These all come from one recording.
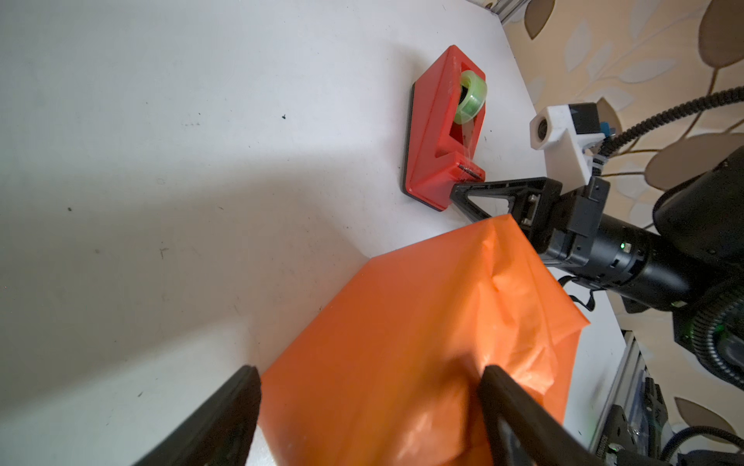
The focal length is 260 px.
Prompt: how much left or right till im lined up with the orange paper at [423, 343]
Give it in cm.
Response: 2 cm right

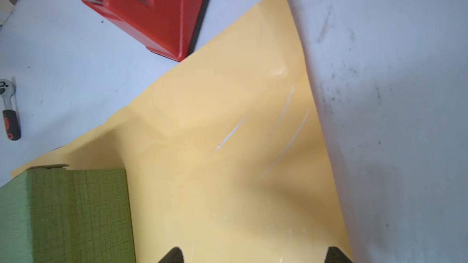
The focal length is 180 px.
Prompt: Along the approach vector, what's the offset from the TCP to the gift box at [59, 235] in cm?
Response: About 4 cm

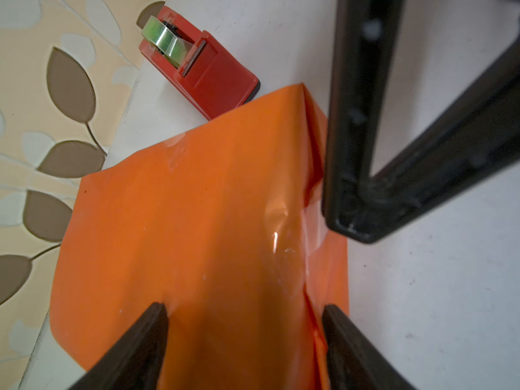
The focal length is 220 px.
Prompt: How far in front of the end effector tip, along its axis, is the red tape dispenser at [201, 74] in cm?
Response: About 15 cm

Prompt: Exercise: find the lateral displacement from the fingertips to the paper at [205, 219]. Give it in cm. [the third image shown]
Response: 2 cm left

